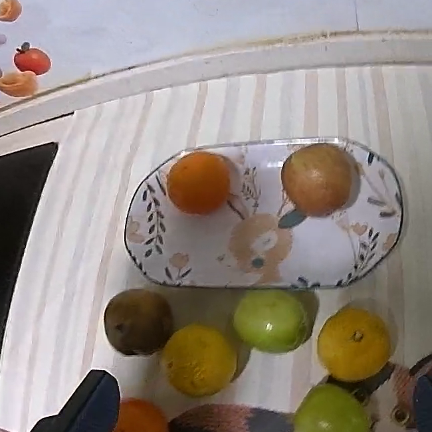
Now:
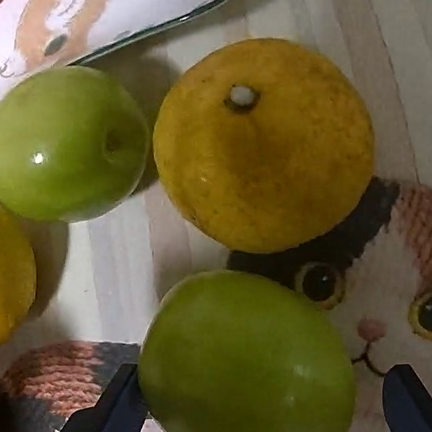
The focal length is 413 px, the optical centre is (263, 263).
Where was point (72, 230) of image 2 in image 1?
[252, 352]
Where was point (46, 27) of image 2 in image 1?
[251, 248]
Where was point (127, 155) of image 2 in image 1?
[301, 336]
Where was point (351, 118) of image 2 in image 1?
[384, 345]
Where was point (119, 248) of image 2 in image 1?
[277, 369]
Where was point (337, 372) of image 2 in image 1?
[364, 421]
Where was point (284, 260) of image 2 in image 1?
[347, 387]
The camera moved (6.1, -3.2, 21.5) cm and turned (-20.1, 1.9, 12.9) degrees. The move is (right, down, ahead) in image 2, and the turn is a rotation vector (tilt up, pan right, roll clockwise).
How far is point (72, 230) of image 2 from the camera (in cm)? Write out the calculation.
In image 1: (252, 352)
Lens distortion: too large to triangulate
Estimated depth ≈ 15.7 cm
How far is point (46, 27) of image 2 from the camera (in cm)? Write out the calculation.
In image 1: (251, 248)
Lens distortion: too large to triangulate
Estimated depth ≈ 15.3 cm
